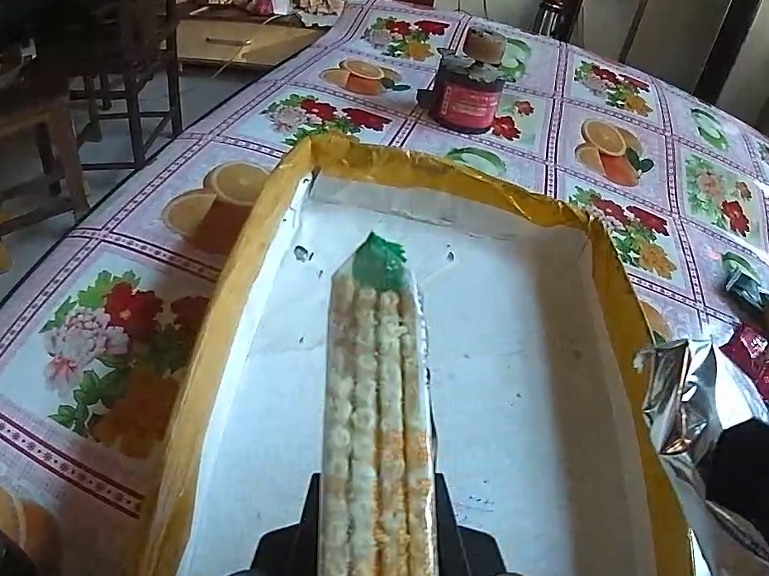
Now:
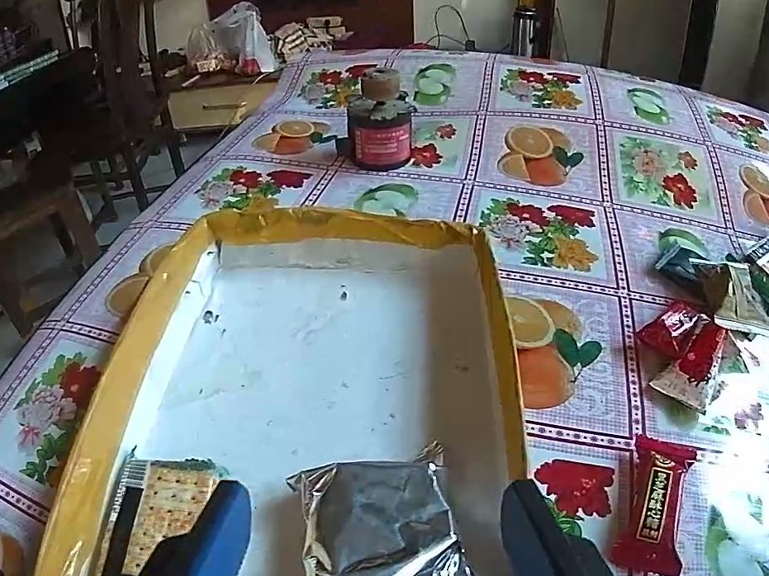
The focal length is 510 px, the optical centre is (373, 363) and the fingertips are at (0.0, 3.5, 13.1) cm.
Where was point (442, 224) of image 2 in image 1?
[559, 203]
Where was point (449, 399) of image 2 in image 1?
[568, 386]
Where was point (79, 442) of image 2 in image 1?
[186, 389]
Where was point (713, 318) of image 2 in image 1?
out of view
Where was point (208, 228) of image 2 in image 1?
[311, 153]
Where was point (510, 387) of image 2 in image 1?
[639, 385]
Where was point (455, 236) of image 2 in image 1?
[569, 217]
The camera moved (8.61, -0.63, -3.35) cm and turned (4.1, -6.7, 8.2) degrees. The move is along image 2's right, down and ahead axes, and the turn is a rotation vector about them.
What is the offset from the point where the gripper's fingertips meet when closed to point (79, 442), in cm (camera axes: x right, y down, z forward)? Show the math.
Same point in image 1: (186, 389)
Lens distortion: too large to triangulate
Depth by eye ≈ 18.8 cm
Right of the camera ≈ -12.4 cm
Down from the camera ≈ 3.3 cm
Offset = (right, down, depth) - fingertips = (-12.4, 3.3, 18.8) - (0.0, 3.5, 13.1) = (-12.4, -0.2, 5.7) cm
Between the fingers? no
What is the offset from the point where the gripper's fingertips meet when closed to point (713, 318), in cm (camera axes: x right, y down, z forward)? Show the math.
Same point in image 1: out of view, so can't triangulate
Depth by eye ≈ 25.7 cm
Right of the camera ≈ 20.5 cm
Down from the camera ≈ -2.8 cm
Offset = (right, down, depth) - fingertips = (20.5, -2.8, 25.7) - (0.0, 3.5, 13.1) = (20.5, -6.3, 12.6) cm
Between the fingers? no
